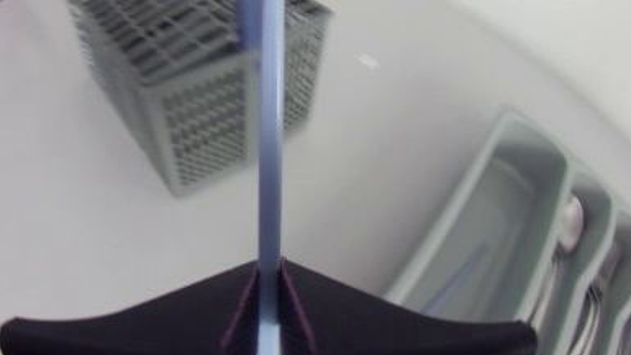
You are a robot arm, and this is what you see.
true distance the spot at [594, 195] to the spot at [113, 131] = 18.3 inches
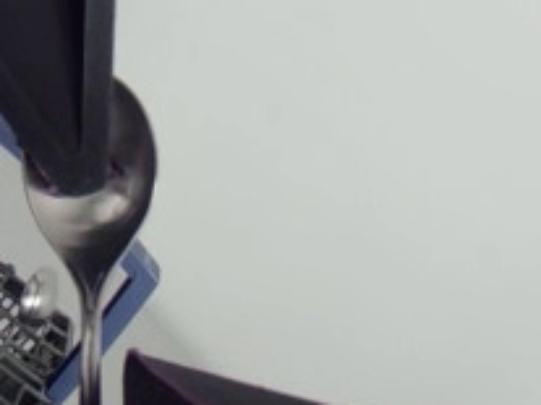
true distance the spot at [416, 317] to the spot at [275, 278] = 7.2 inches
